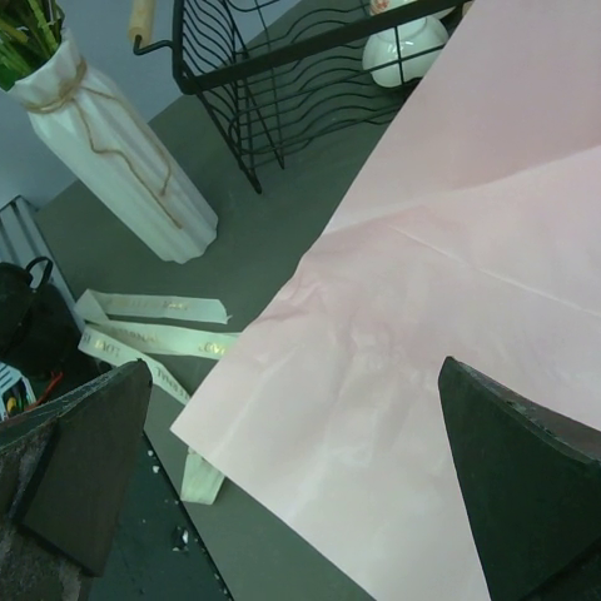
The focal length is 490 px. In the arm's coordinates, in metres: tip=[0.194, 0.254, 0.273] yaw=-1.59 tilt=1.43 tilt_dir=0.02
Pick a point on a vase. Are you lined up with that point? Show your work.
Vase: at (83, 118)
Spot straight below the gripper: (405, 508)
Error right in the image ≈ -0.199 m
Error up in the image ≈ 0.270 m
Image right, in the arm's axes = (cos(yaw), sin(yaw)) = (cos(-1.59), sin(-1.59)) = (-0.019, -1.000)
Image up, in the arm's axes = (-sin(yaw), cos(yaw)) = (1.000, -0.019)
Move = error right × image right + error up × image up = -0.199 × (-0.019, -1.000) + 0.270 × (1.000, -0.019) = (0.274, 0.194) m
Target = tip + move = (0.194, 0.254) + (0.274, 0.194) = (0.468, 0.448) m
Length of the move = √(0.274² + 0.194²) = 0.336 m
Lined up (within 0.02 m)? 0.336 ≥ 0.02, so no
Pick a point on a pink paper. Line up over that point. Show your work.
Pink paper: at (516, 234)
Spot straight below the gripper: (405, 508)
Error right in the image ≈ 0.124 m
Error up in the image ≈ 0.218 m
Image right, in the arm's axes = (cos(yaw), sin(yaw)) = (cos(-1.59), sin(-1.59)) = (-0.019, -1.000)
Image up, in the arm's axes = (-sin(yaw), cos(yaw)) = (1.000, -0.019)
Move = error right × image right + error up × image up = 0.124 × (-0.019, -1.000) + 0.218 × (1.000, -0.019) = (0.216, -0.128) m
Target = tip + move = (0.194, 0.254) + (0.216, -0.128) = (0.410, 0.126) m
Length of the move = √(0.216² + (-0.128)²) = 0.251 m
Lined up before moving (within 0.02 m)? 0.251 ≥ 0.02, so no
